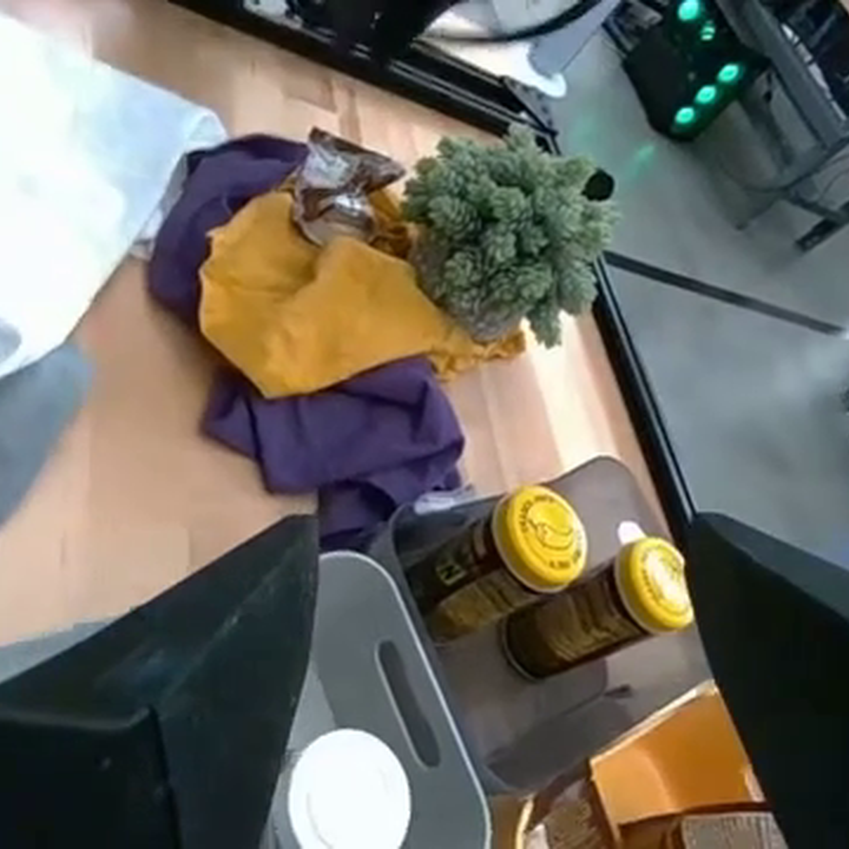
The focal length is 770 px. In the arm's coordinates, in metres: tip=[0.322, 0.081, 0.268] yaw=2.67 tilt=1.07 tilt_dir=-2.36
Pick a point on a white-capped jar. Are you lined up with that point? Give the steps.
White-capped jar: pixel (343, 791)
Spot straight below the gripper: (112, 815)
Error right in the image: about 0.055 m
Error up in the image: about -0.001 m
Image right, in the arm's axes = (cos(yaw), sin(yaw)) = (cos(2.67), sin(2.67)) = (-0.891, 0.454)
Image up, in the arm's axes = (-sin(yaw), cos(yaw)) = (-0.454, -0.891)
Move = error right * image right + error up * image up = 0.055 * (-0.891, 0.454) + (-0.001) * (-0.454, -0.891) = (-0.049, 0.026) m
Goal = tip + move = (0.322, 0.081) + (-0.049, 0.026) = (0.273, 0.107) m
Length of the move = sqrt((-0.049)^2 + 0.026^2) = 0.055 m
Lined up (within 0.02 m)? 0.055 >= 0.02, so no
